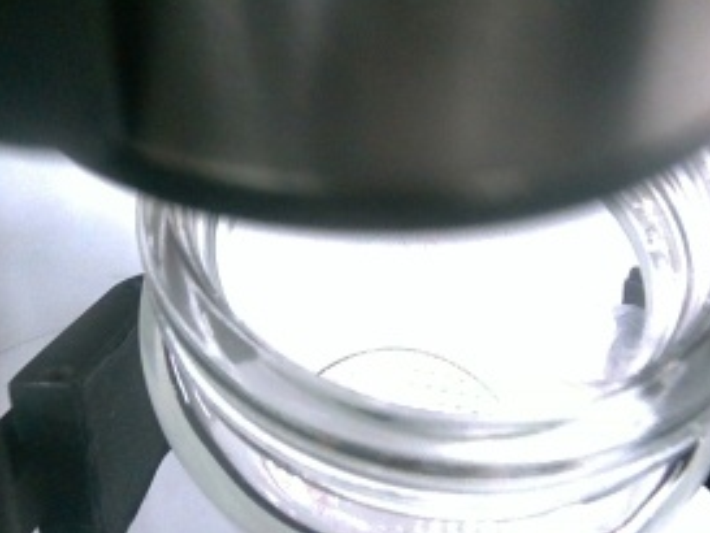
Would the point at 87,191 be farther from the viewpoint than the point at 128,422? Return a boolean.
True
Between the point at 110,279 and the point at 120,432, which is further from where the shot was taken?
The point at 110,279 is deeper.
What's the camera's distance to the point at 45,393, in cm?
I'd say 6.3 cm.
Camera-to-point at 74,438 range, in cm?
The camera is 6.4 cm from the point at 74,438.
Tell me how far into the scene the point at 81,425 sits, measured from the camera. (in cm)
Roughly 6.4 cm.
